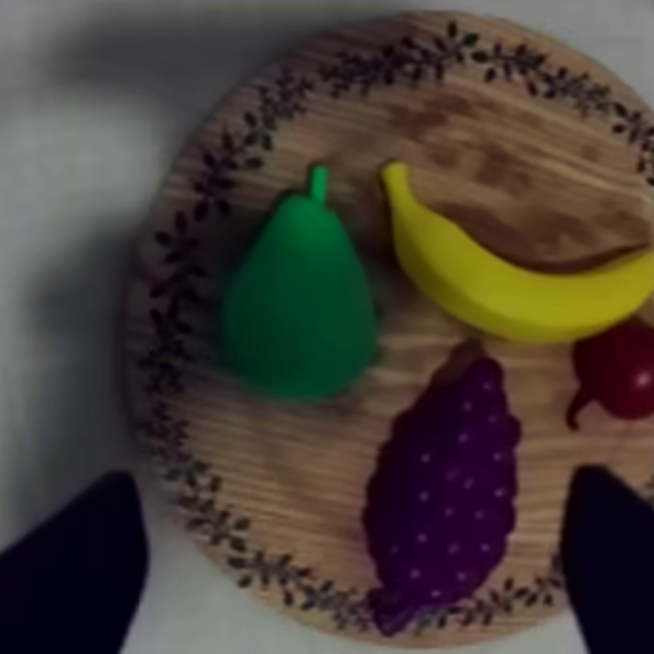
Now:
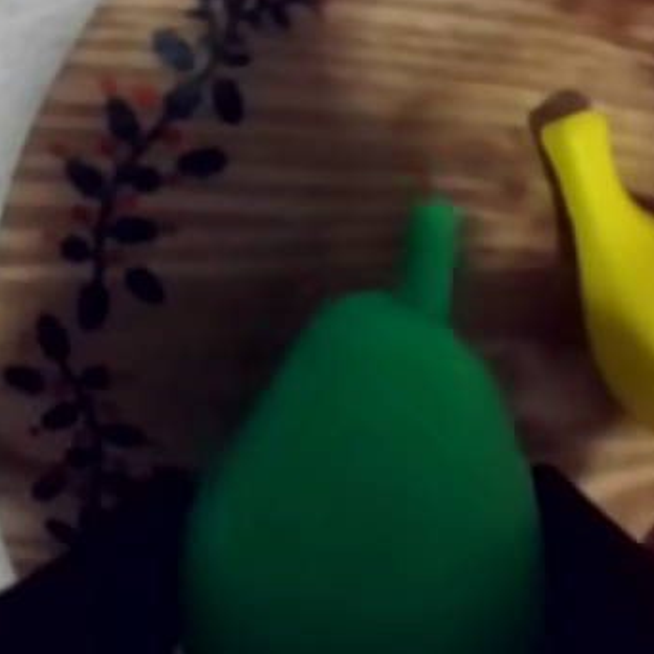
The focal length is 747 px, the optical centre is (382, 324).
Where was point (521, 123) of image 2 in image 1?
[373, 168]
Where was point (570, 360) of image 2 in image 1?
[390, 272]
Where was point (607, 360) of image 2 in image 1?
[401, 256]
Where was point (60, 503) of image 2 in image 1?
[160, 300]
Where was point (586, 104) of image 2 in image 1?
[398, 161]
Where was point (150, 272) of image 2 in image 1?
[226, 201]
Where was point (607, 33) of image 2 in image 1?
[411, 137]
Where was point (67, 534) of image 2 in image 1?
[159, 318]
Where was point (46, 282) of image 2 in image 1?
[184, 198]
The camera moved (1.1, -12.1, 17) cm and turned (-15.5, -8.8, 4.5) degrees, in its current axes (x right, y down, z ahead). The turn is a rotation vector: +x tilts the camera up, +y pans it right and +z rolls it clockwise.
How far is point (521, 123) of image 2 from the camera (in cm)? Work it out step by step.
Same point in image 1: (373, 168)
Lens distortion: too large to triangulate
Depth ≈ 12.3 cm
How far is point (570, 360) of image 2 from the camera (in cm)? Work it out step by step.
Same point in image 1: (390, 272)
Lens distortion: small
With the camera's turn undone = (390, 272) rotated by (15.5, 8.8, -4.5) degrees = (498, 52)
Parallax in y = 52 - 360 = -308 px
Pixels from centre = 52 - 324 = -272 px
Depth = (focal length × move down - pixels from centre × move ahead) / parallax = (747 × (-12.1) - (-272) × 17) / (-308) = (-9038.7 - (-4624)) / (-308) = -4414.7 / (-308) = 14.3 cm
